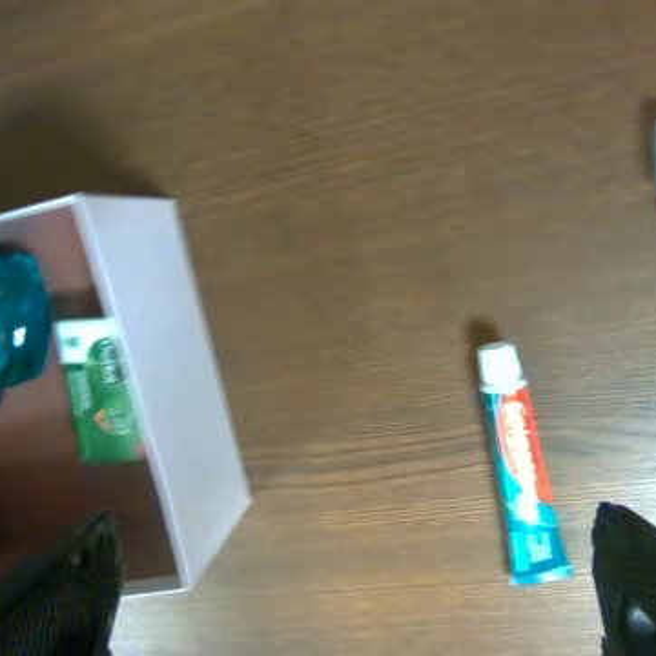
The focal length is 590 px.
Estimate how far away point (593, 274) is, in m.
0.309
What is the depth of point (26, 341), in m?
0.344
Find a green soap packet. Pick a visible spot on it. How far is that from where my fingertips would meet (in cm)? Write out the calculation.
Where the fingertips would meet: pixel (341, 543), depth: about 9.5 cm
Green soap packet: pixel (86, 336), depth: about 33.8 cm
Forward = object depth - fingertip depth = 33.8 - 9.5 = 24.3 cm
Right of the fingertips: about -14.7 cm
Down from the fingertips: about -2.9 cm
Distance = sqrt(forward^2 + right^2 + down^2) = sqrt(24.3^2 + (-14.7)^2 + (-2.9)^2) = 28.5 cm
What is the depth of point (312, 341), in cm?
34.4
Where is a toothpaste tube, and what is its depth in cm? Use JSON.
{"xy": [540, 563], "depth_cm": 33.2}
